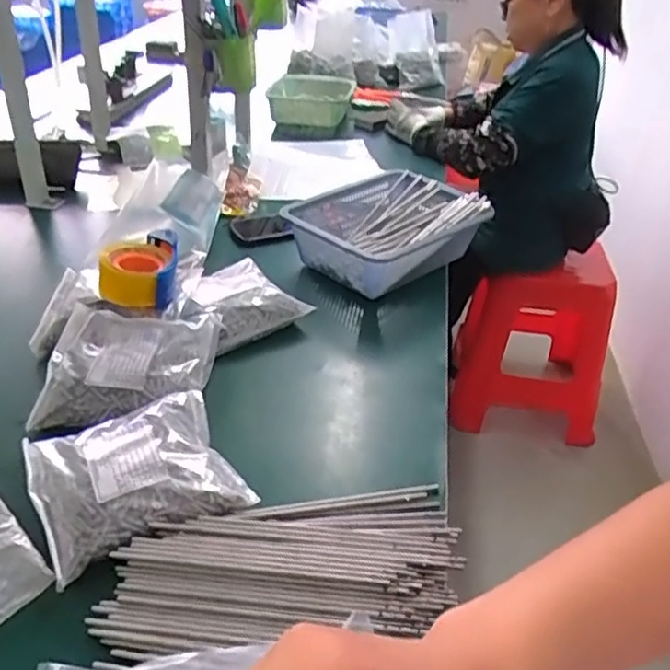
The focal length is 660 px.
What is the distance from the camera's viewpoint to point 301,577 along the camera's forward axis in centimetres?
58.2

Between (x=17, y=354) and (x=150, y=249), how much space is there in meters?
0.225

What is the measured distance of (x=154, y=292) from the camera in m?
0.859

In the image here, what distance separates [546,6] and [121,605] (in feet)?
3.996

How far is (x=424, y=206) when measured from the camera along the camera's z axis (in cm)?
109.8

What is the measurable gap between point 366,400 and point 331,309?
0.256 meters

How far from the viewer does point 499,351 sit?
170.4 cm

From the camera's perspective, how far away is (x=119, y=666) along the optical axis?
52.7 cm

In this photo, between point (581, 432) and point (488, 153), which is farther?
point (581, 432)

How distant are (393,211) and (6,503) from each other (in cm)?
73.6

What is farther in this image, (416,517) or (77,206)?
(77,206)

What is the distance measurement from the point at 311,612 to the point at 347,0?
2.163 metres

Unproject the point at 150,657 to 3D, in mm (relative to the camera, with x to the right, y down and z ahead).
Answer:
(-150, 262, 537)

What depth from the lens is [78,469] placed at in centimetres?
65.0

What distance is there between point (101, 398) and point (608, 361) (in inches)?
65.17

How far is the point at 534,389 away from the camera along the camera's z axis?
167.3 centimetres

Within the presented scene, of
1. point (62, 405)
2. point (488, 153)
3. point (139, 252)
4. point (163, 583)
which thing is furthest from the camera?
point (488, 153)

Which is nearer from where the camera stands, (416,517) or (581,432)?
(416,517)

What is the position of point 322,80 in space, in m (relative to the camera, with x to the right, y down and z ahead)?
(-0.030, -0.614, 1.595)

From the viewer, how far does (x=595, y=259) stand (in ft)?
5.238

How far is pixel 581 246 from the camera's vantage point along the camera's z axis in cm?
159.2

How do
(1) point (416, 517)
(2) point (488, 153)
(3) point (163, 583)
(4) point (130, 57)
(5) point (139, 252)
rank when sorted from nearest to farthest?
(3) point (163, 583), (1) point (416, 517), (5) point (139, 252), (2) point (488, 153), (4) point (130, 57)

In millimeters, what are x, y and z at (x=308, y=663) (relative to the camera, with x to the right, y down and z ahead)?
(-9, 107, 215)
